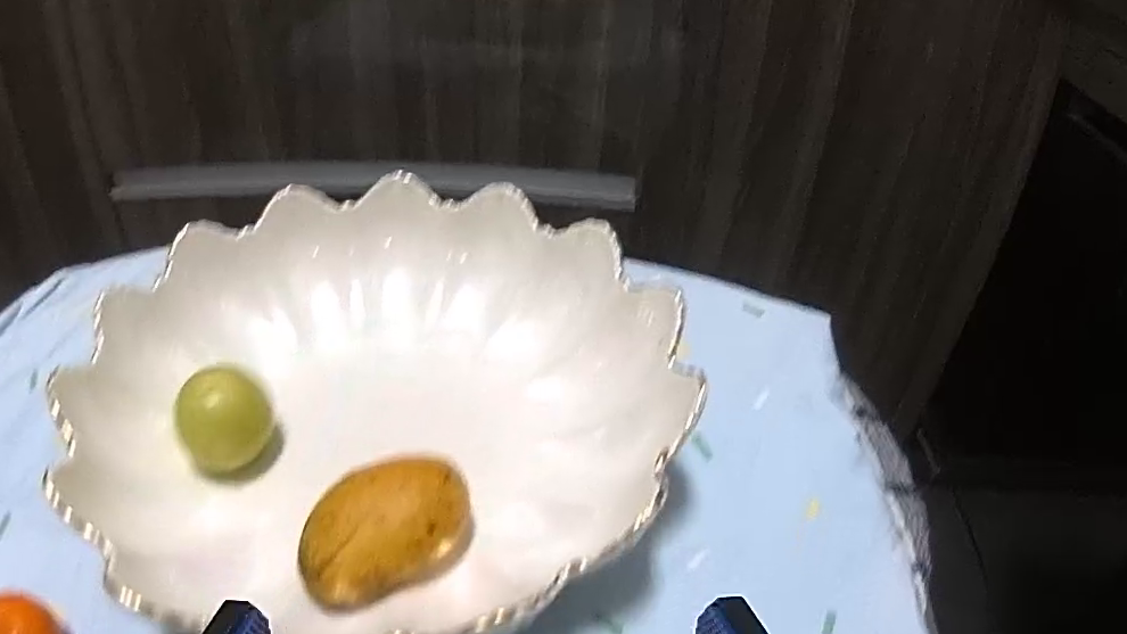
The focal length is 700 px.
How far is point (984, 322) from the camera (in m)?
0.607
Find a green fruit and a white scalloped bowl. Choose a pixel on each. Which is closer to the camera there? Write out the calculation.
Green fruit: pixel (221, 409), depth ≈ 29.5 cm
White scalloped bowl: pixel (399, 321), depth ≈ 38.7 cm
Compare the depths: 29.5 < 38.7
Closer: green fruit
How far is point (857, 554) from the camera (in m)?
0.277
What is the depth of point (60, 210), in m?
0.723
